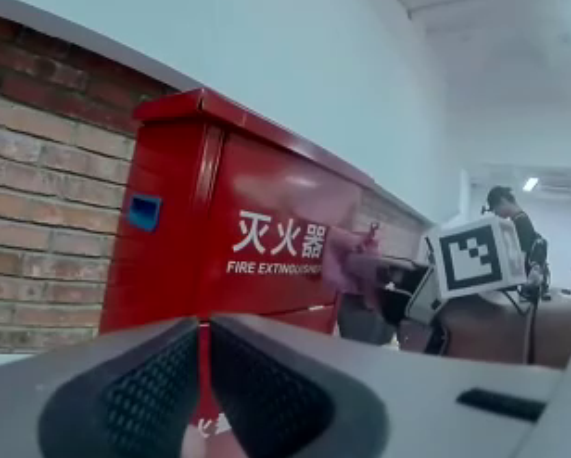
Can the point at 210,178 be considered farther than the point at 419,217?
No

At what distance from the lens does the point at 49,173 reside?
42.3 cm

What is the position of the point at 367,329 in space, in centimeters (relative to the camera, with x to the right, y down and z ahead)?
(39.3, 46.7, 135.0)

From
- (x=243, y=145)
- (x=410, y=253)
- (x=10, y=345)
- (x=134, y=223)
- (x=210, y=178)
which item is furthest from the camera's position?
(x=410, y=253)

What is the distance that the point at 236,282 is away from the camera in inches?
11.76

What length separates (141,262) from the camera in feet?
0.929

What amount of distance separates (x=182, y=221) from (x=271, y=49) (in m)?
0.663

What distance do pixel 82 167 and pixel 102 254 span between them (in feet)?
0.684

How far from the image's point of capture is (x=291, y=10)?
0.732 meters

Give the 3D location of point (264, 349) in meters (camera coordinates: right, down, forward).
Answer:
(-0.006, 0.039, 0.089)

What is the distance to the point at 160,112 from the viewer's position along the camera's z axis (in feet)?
0.877

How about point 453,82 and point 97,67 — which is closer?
point 97,67

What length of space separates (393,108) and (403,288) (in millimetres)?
1515

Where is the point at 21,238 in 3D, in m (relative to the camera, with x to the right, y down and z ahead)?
(-0.512, 0.041, 0.403)

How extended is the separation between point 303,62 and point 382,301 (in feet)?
2.510

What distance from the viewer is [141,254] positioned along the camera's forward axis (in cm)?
28.4

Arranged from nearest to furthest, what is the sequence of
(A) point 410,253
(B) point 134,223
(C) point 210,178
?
(C) point 210,178 < (B) point 134,223 < (A) point 410,253

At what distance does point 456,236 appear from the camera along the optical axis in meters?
0.272

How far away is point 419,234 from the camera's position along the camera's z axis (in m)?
3.153

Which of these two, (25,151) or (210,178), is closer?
(210,178)

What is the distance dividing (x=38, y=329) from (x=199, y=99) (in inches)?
24.62

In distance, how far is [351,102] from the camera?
1106mm
